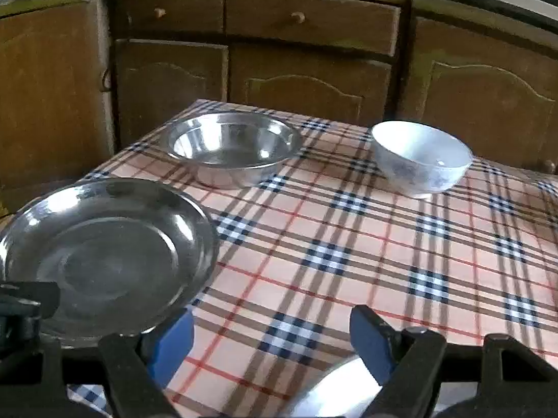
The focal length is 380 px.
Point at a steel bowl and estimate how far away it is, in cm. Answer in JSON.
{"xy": [231, 149], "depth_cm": 48.4}
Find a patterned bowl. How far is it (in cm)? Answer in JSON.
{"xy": [409, 163], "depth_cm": 38.8}
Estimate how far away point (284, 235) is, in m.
0.378
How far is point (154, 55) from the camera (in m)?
0.879
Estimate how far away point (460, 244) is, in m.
0.378
